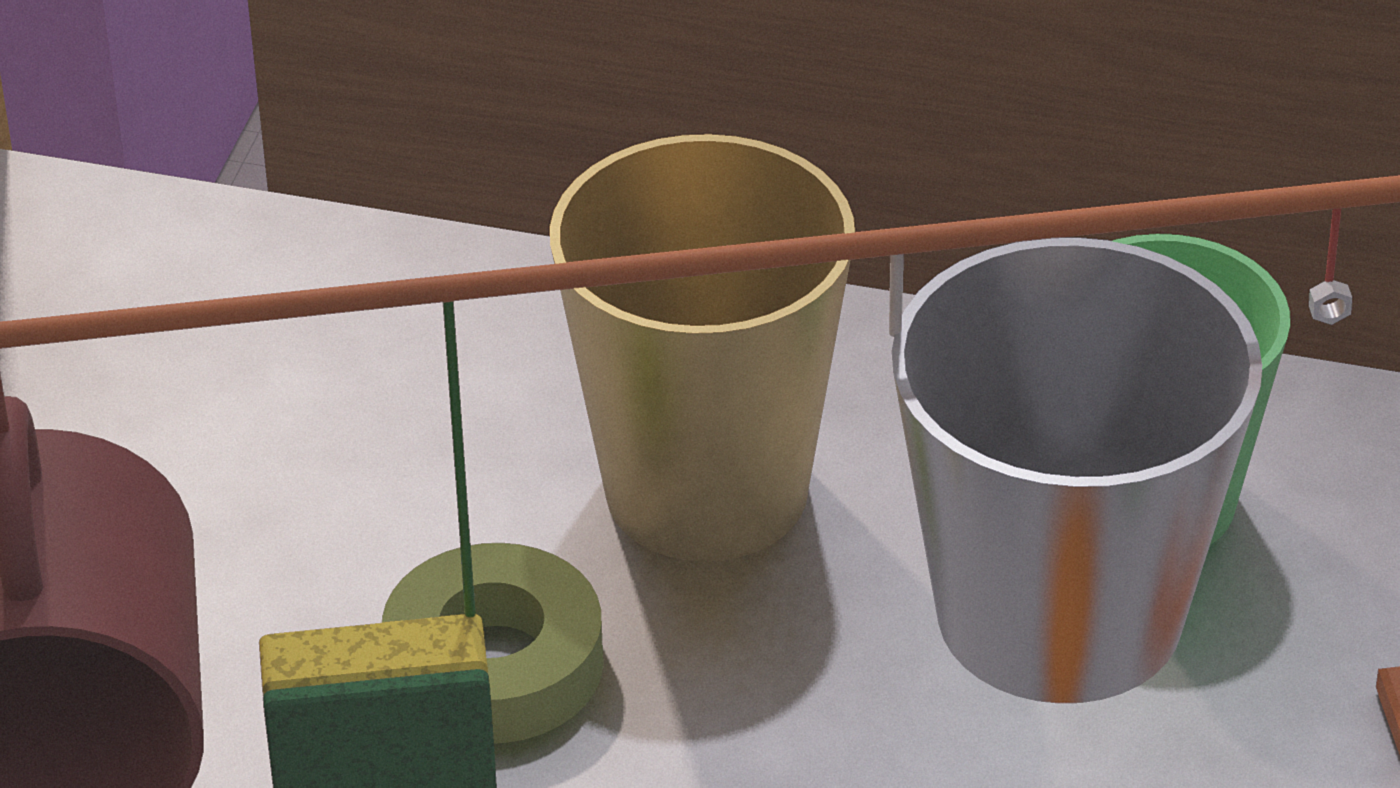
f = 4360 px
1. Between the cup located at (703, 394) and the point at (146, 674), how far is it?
Approx. 0.7 feet.
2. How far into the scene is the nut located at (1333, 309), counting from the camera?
Approx. 3.6 feet.
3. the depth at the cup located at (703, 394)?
Approx. 4.3 feet.
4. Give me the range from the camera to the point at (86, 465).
Approx. 3.6 feet.
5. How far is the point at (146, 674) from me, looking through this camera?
Approx. 3.8 feet.
